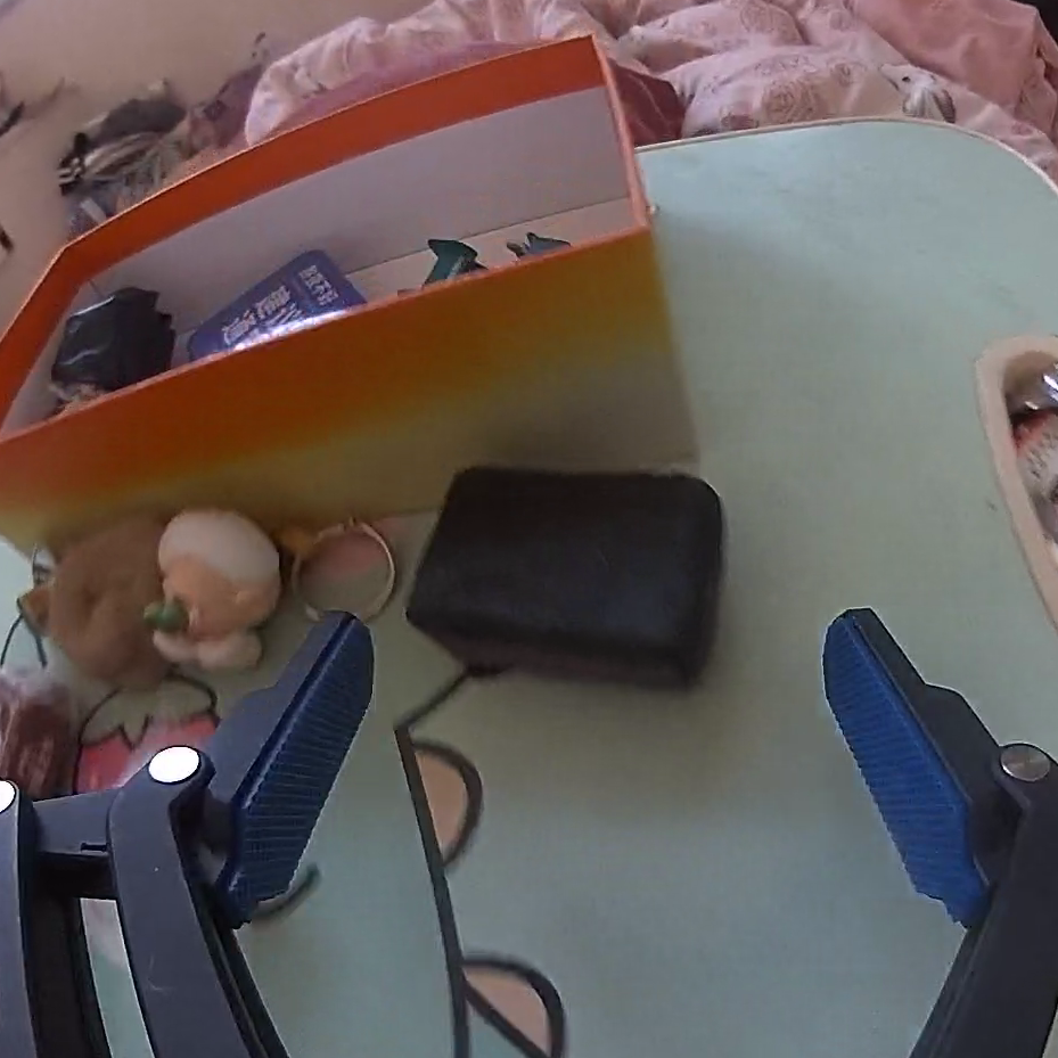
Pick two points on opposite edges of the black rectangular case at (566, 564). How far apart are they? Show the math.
Real size ≈ 4.9 cm
Edges: (556, 678), (575, 473)
Apparent size = √((575 − 556)² + (678 − 473)²) = 206 px
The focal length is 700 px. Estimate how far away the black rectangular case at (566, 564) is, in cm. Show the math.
Depth = focal length × real size ÷ apparent size = 700 × 4.9 ÷ 206 = 16.7 cm
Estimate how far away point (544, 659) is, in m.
0.154
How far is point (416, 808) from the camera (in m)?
0.146
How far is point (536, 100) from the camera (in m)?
0.232
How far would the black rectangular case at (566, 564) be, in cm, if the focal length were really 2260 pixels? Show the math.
Depth = focal length × real size ÷ apparent size = 2260 × 4.9 ÷ 206 = 53.8 cm
